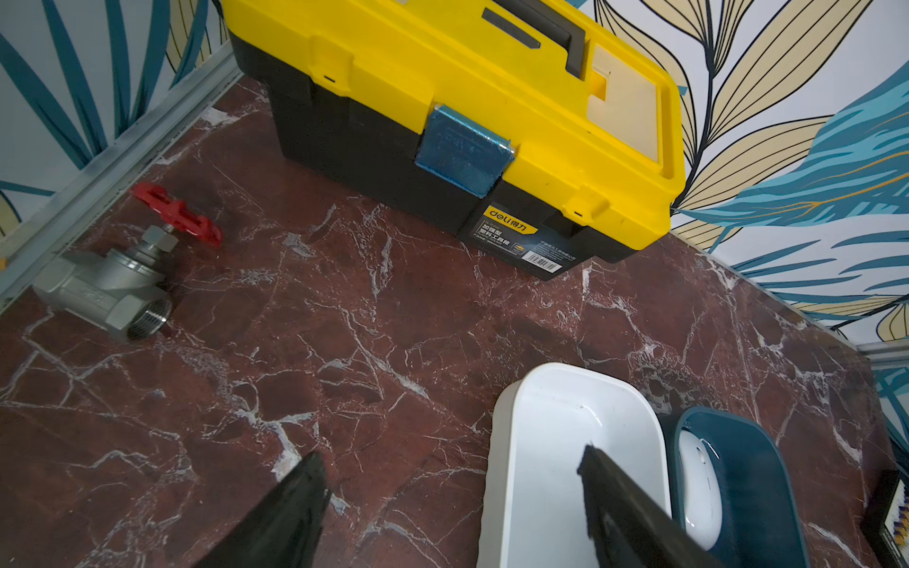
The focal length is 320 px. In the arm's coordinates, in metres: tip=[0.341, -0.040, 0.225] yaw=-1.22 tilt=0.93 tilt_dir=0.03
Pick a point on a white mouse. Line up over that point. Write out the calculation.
White mouse: at (702, 490)
Going straight down, the gripper lands at: (359, 438)
Gap right in the picture ≈ 0.358 m
Gap up in the picture ≈ -0.051 m
Picture right, in the arm's axes = (cos(yaw), sin(yaw)) = (cos(-1.22), sin(-1.22)) = (0.344, -0.939)
Picture up, in the arm's axes = (-sin(yaw), cos(yaw)) = (0.939, 0.344)
Move = gap right * picture right + gap up * picture up = 0.358 * (0.344, -0.939) + (-0.051) * (0.939, 0.344) = (0.075, -0.354) m
New position = tip + move = (0.341, -0.040) + (0.075, -0.354) = (0.416, -0.394) m
Distance to move = sqrt(0.075^2 + (-0.354)^2) = 0.362 m
Lined up before the move (within 0.02 m)? 0.362 >= 0.02, so no
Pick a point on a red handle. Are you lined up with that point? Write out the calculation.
Red handle: at (194, 223)
Going straight down, the gripper lands at: (359, 438)
Gap right in the picture ≈ -0.144 m
Gap up in the picture ≈ 0.142 m
Picture right, in the arm's axes = (cos(yaw), sin(yaw)) = (cos(-1.22), sin(-1.22)) = (0.344, -0.939)
Picture up, in the arm's axes = (-sin(yaw), cos(yaw)) = (0.939, 0.344)
Move = gap right * picture right + gap up * picture up = -0.144 * (0.344, -0.939) + 0.142 * (0.939, 0.344) = (0.084, 0.184) m
New position = tip + move = (0.341, -0.040) + (0.084, 0.184) = (0.425, 0.144) m
Distance to move = sqrt(0.084^2 + 0.184^2) = 0.202 m
Lined up (within 0.02 m)? 0.202 >= 0.02, so no
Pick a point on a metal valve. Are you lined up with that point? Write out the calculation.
Metal valve: at (109, 290)
Going straight down, the gripper lands at: (359, 438)
Gap right in the picture ≈ -0.182 m
Gap up in the picture ≈ 0.090 m
Picture right, in the arm's axes = (cos(yaw), sin(yaw)) = (cos(-1.22), sin(-1.22)) = (0.344, -0.939)
Picture up, in the arm's axes = (-sin(yaw), cos(yaw)) = (0.939, 0.344)
Move = gap right * picture right + gap up * picture up = -0.182 * (0.344, -0.939) + 0.090 * (0.939, 0.344) = (0.022, 0.202) m
New position = tip + move = (0.341, -0.040) + (0.022, 0.202) = (0.363, 0.162) m
Distance to move = sqrt(0.022^2 + 0.202^2) = 0.203 m
Lined up (within 0.02 m)? 0.203 >= 0.02, so no
